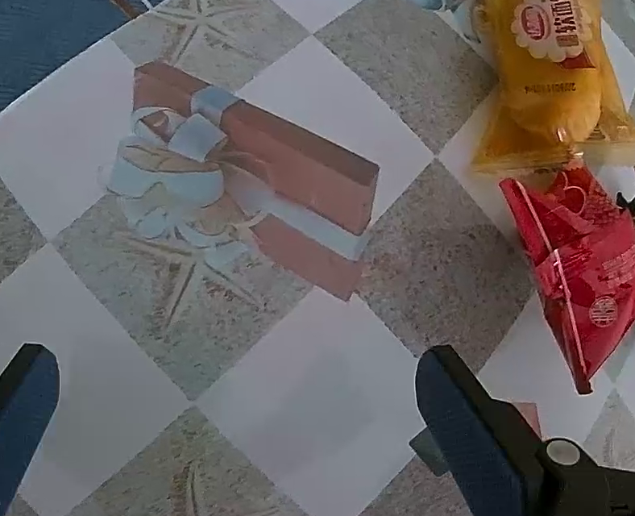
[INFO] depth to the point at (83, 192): 14.2 cm
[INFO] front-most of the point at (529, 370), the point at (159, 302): the point at (159, 302)
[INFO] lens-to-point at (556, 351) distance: 18.4 cm
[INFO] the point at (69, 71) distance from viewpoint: 14.8 cm
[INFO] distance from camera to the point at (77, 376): 13.2 cm
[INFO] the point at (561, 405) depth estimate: 18.0 cm
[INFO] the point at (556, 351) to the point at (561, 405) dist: 2.3 cm
